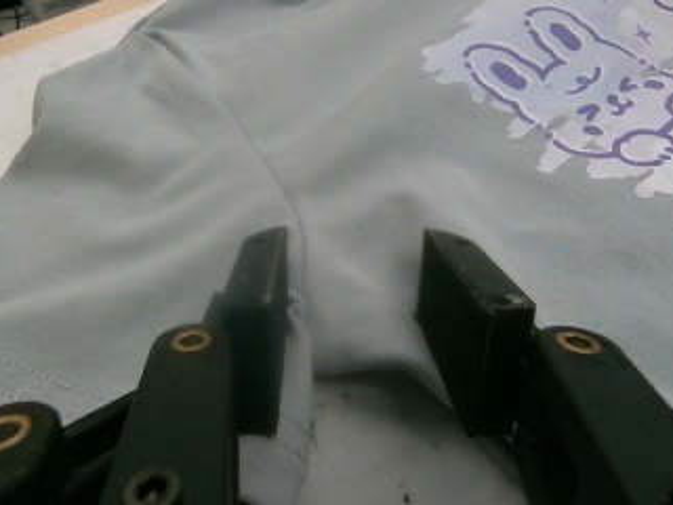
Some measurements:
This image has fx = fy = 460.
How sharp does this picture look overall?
It looks somewhat soft and grainy, without crisp fine detail.
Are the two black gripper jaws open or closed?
Open
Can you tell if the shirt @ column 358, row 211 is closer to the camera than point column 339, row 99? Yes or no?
Yes.
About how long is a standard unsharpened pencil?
About 19 cm (7.5 inches)
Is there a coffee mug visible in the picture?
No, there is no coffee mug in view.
